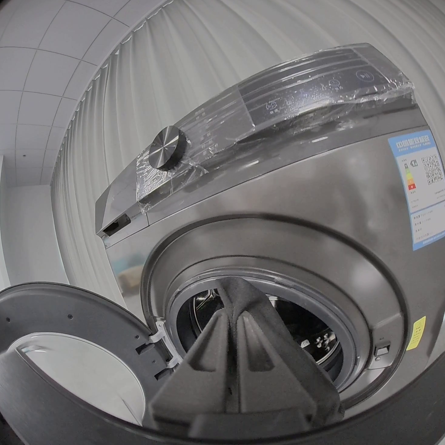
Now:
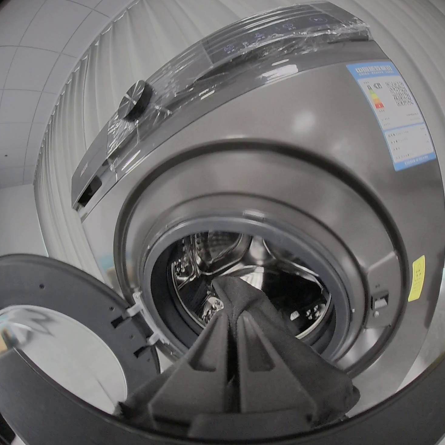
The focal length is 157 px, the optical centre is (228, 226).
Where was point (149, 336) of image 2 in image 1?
[169, 360]
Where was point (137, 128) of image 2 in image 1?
[171, 180]
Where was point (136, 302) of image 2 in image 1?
[159, 330]
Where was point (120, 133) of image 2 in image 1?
[151, 179]
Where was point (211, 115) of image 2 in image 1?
[249, 184]
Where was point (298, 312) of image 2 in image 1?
[308, 340]
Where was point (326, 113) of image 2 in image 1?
[360, 195]
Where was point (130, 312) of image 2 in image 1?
[153, 339]
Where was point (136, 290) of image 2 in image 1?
[159, 319]
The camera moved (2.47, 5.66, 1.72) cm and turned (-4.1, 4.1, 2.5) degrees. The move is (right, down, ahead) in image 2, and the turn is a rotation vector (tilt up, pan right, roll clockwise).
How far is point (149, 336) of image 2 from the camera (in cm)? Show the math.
Match in image 1: (169, 360)
Lens distortion: too large to triangulate
Depth ≈ 26.6 cm
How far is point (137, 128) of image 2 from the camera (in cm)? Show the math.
Match in image 1: (171, 180)
Lens distortion: too large to triangulate
Depth ≈ 16.0 cm
